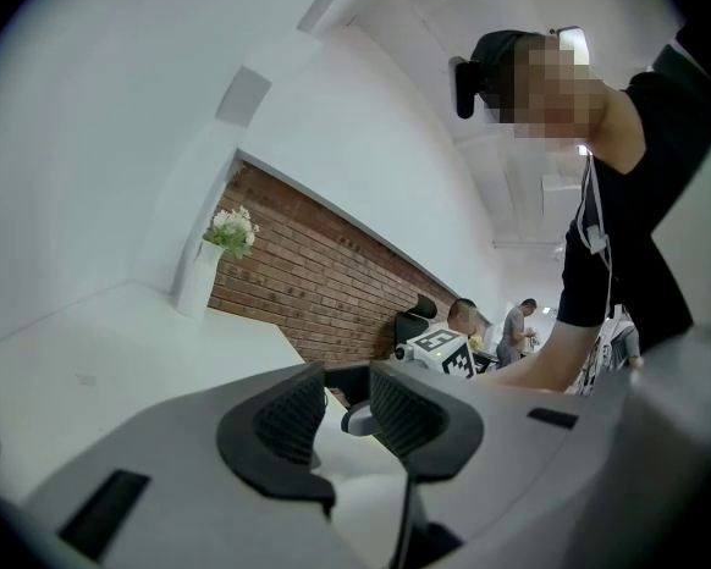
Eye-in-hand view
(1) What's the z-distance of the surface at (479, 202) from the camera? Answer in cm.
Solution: 221.5 centimetres
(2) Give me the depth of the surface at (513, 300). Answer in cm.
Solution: 360.5 centimetres
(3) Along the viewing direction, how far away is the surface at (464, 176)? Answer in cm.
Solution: 181.5 centimetres
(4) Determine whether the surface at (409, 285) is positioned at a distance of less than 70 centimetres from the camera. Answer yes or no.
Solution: No
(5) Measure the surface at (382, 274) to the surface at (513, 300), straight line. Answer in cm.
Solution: 423.1 centimetres
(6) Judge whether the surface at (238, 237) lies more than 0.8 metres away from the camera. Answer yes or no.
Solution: No
